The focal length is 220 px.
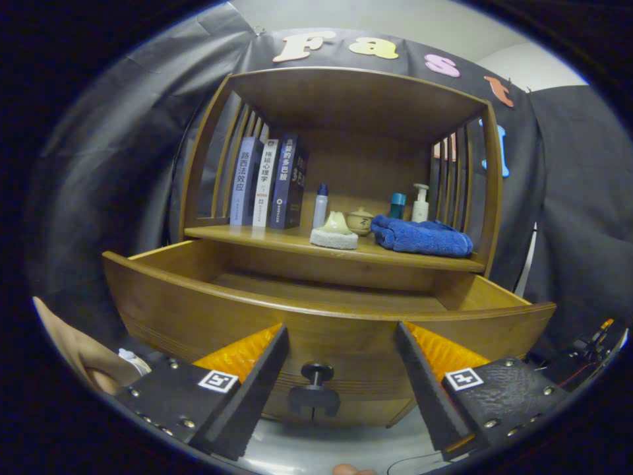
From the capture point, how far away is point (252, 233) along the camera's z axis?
0.387 m

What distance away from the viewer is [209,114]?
312 millimetres

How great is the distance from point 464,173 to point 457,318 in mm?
440

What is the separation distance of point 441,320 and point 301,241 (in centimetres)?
26.7

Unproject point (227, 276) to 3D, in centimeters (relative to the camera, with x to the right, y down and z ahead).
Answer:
(-19.9, 9.6, 44.5)

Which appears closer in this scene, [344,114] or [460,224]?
[460,224]

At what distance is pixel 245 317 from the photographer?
5.93 inches

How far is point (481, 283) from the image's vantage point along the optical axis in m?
0.270

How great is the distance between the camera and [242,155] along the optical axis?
1.586ft

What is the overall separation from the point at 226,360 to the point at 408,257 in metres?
0.295

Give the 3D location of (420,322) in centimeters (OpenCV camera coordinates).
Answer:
(7.5, 7.2, 13.5)

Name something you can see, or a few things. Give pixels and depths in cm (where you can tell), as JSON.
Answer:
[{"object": "dark round knob", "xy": [318, 371]}, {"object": "little lidded pot", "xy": [359, 221], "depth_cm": 54.2}, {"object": "wooden cabinet", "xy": [347, 105], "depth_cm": 45.0}, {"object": "folded blue towel", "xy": [422, 237], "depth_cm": 33.9}, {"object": "drawer", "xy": [314, 310]}, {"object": "white pump bottle", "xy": [421, 202], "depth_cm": 54.4}]

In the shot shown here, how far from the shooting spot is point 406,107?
396mm

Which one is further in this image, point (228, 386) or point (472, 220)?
point (472, 220)

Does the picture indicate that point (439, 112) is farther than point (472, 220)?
No

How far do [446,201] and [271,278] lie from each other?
48.0 centimetres

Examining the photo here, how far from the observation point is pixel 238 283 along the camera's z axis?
16.41 inches

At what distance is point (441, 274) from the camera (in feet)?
1.329
